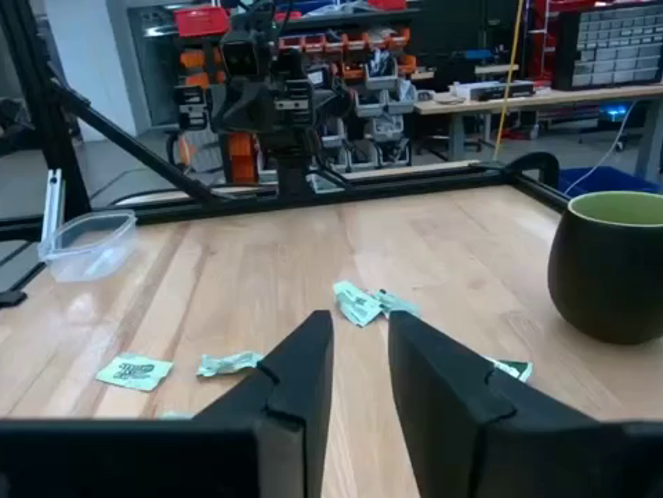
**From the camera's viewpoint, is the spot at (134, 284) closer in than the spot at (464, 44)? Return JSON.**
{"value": true}

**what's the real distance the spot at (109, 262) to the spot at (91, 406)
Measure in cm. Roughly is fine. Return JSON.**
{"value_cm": 26}

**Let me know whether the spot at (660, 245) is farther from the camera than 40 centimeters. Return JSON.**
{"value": false}

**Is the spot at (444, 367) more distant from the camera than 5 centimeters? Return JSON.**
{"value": true}

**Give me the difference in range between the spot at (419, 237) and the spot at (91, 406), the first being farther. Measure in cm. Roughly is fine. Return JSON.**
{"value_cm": 27}

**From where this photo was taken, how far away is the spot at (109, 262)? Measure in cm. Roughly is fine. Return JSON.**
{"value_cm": 56}

